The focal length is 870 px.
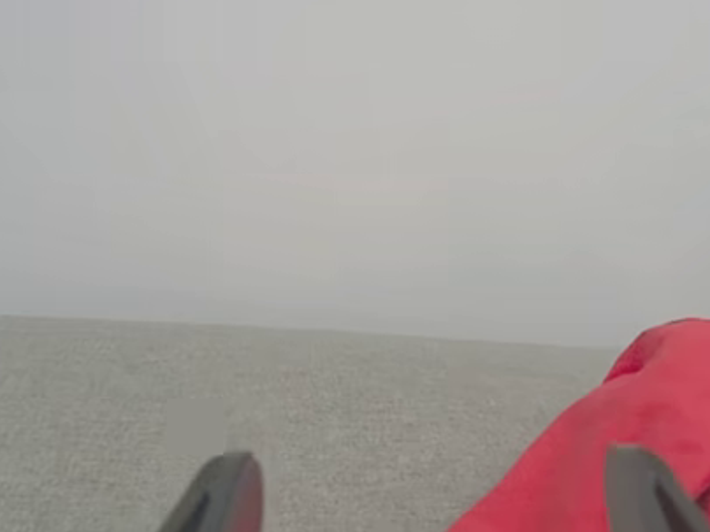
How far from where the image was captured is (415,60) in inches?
25.62

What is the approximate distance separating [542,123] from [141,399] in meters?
0.395

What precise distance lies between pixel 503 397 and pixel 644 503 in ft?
1.156

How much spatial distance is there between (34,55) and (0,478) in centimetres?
37.6

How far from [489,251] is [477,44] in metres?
0.169

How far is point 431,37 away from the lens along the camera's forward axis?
0.645 m

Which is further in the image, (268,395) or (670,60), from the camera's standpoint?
(670,60)

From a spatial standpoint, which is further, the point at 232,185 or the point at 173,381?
the point at 232,185

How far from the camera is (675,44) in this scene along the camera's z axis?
65.3 cm

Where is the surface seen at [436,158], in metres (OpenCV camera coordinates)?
(0.064, -0.082, 0.684)

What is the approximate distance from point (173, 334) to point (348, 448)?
15.5 cm

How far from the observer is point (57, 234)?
69.6 cm

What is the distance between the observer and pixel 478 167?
0.687m

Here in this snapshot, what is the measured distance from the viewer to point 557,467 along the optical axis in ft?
0.989

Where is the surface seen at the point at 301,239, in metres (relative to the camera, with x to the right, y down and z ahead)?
(-0.042, -0.019, 0.707)

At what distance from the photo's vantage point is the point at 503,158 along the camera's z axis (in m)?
0.686

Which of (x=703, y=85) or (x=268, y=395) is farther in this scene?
(x=703, y=85)

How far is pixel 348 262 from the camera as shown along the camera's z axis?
0.717 m

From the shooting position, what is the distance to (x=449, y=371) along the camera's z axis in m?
0.462

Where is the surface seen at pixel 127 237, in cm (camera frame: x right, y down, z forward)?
(-17.6, -2.0, 70.0)

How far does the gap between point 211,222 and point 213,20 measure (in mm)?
153
